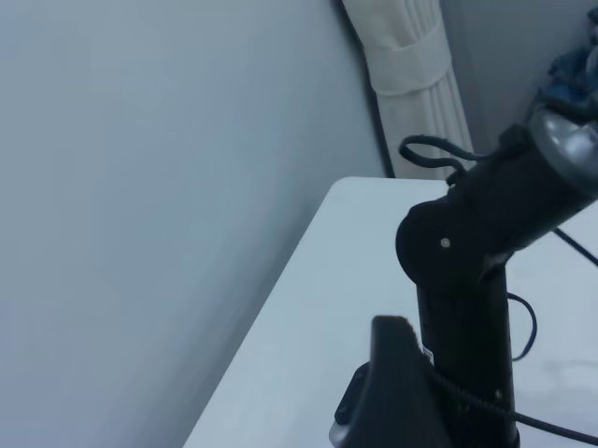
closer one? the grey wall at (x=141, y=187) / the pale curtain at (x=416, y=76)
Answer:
The grey wall.
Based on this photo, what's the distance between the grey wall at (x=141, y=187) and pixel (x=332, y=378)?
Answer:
36.4 centimetres.
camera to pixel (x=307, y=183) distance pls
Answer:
118.1 centimetres.
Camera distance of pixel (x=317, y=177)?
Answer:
121.4 centimetres.
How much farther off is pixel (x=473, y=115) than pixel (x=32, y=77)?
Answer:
100.7 centimetres.
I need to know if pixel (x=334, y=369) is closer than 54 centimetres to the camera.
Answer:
No.
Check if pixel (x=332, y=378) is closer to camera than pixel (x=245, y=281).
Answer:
Yes.
